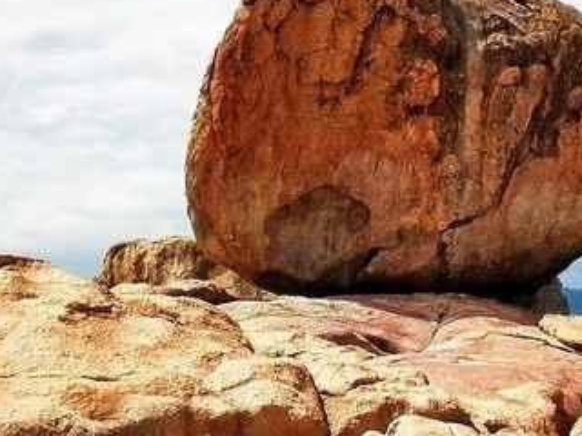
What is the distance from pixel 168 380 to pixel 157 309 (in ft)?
5.83

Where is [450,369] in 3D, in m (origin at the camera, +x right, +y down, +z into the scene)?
(1.51, 1.45, 11.64)

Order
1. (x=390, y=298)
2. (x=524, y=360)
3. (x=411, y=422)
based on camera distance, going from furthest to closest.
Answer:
(x=390, y=298)
(x=524, y=360)
(x=411, y=422)

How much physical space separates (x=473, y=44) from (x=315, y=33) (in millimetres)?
2376

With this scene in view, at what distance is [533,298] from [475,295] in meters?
1.60

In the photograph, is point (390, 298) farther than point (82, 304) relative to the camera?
Yes

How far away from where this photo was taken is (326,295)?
1747 centimetres

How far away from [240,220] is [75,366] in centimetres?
799

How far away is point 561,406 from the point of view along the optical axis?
36.9 feet

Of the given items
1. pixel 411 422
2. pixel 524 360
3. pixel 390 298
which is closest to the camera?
pixel 411 422

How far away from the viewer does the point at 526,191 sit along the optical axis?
58.6ft

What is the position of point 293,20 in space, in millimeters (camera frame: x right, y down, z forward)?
(44, -2674, 16881)

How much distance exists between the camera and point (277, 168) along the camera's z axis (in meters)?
17.2

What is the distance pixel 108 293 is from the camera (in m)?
10.8

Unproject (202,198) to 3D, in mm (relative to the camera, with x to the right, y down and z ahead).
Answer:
(-1206, -262, 17276)

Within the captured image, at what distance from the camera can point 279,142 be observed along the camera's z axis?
17.1 meters

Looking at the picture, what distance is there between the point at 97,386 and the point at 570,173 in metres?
10.8

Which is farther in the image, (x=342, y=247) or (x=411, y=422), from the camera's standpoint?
(x=342, y=247)

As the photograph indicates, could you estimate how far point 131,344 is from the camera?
10011 mm

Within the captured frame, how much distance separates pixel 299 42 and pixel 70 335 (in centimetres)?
804

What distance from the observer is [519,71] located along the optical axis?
17614 millimetres

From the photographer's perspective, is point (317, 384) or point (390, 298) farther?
point (390, 298)

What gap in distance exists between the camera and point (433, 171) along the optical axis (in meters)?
17.4
